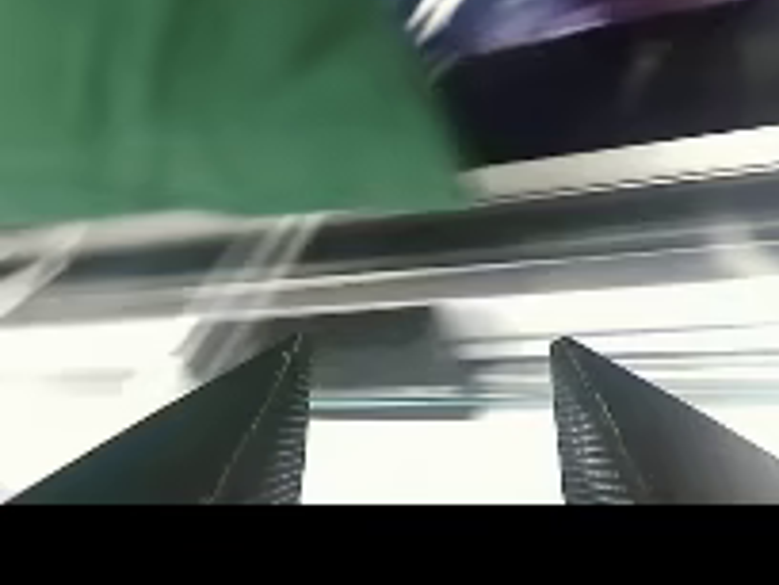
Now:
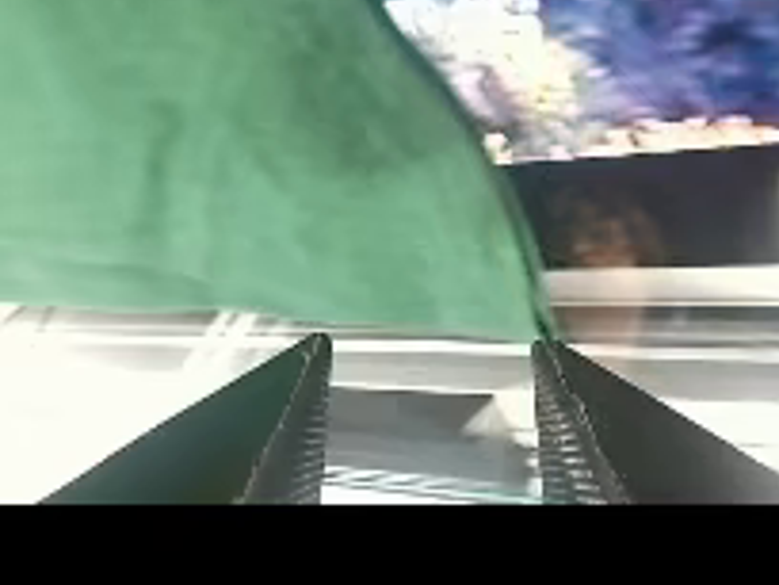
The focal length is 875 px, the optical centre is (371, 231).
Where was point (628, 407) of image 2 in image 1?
on the gripper
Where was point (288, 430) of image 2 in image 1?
on the gripper
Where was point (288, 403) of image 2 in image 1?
on the gripper
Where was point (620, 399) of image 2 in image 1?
on the gripper
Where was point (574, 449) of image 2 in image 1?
on the gripper
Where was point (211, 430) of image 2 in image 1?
on the gripper
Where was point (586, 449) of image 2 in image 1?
on the gripper
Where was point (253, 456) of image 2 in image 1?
on the gripper
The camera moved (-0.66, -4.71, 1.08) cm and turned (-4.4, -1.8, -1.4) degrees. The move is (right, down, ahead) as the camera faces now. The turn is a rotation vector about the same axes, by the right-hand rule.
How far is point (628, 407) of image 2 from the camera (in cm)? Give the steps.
In image 1: it moves with the camera, so can't triangulate
Depth ≈ 12.8 cm
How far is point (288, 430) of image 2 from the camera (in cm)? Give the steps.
In image 1: it moves with the camera, so can't triangulate
Depth ≈ 13.4 cm
